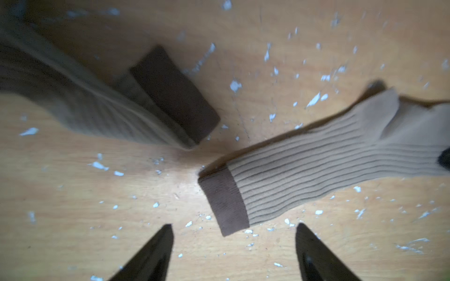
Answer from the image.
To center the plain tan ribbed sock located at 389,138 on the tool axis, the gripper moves 169mm right and 17mm up.
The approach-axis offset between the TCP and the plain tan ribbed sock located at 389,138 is 85mm.
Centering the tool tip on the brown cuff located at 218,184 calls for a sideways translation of 9mm left.
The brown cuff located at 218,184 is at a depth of 143mm.
